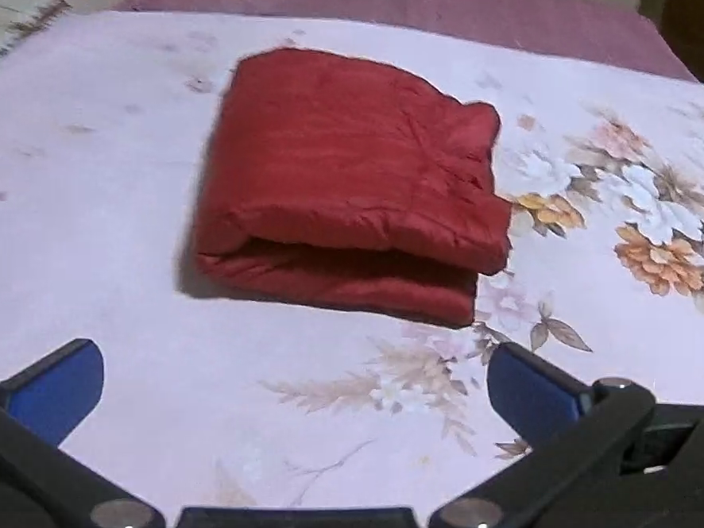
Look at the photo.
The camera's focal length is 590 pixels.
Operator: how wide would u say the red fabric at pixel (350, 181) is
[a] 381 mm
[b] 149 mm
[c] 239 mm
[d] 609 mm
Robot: [c] 239 mm
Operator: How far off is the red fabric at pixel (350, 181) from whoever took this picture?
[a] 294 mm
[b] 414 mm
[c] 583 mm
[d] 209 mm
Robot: [b] 414 mm
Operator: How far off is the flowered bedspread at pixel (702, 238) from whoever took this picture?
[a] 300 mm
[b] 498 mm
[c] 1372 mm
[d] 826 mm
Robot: [b] 498 mm
